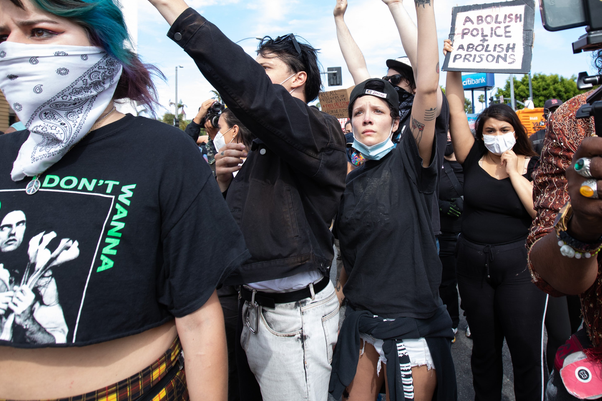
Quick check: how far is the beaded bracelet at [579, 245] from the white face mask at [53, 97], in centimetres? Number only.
89.6
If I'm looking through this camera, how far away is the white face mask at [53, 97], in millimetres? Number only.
883
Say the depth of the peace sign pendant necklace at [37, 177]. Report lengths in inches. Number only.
33.7
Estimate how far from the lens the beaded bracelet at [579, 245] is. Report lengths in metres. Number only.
0.785
